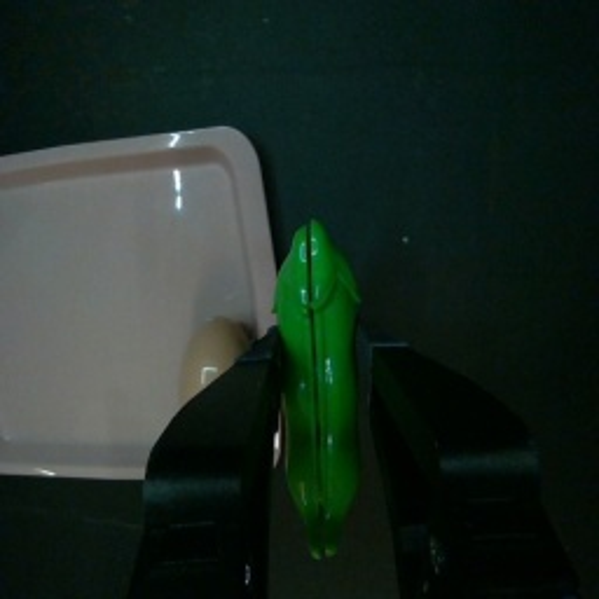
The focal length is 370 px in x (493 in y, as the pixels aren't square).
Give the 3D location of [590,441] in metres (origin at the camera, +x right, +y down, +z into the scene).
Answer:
(0.150, 0.054, 0.187)

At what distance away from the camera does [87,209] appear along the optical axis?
0.22 meters

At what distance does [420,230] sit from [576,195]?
0.233 feet

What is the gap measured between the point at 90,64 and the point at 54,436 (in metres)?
0.18

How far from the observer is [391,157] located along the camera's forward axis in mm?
184

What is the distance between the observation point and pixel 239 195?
0.624 ft

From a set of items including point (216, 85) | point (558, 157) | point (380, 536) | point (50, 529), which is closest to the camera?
point (558, 157)

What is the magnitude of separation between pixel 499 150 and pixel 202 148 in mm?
148

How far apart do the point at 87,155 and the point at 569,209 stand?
24.9 cm

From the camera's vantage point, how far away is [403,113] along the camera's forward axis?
179 millimetres

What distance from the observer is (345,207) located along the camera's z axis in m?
0.19

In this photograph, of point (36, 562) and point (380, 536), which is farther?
point (36, 562)

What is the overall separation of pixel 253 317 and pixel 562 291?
0.16m

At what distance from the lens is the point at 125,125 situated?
0.674 ft

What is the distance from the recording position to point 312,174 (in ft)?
0.63

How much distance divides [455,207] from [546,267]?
0.05 metres

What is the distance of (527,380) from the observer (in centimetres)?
18.8

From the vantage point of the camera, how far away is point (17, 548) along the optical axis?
0.28 metres

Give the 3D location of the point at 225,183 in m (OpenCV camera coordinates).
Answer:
(-0.040, -0.047, 0.198)

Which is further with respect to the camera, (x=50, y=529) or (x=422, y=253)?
(x=50, y=529)

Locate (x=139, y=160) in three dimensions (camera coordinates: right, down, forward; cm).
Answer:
(-8.8, -5.8, 20.1)

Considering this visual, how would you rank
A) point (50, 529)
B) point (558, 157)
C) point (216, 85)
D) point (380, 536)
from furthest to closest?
point (50, 529) → point (380, 536) → point (216, 85) → point (558, 157)

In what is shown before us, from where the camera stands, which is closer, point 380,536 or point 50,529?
point 380,536
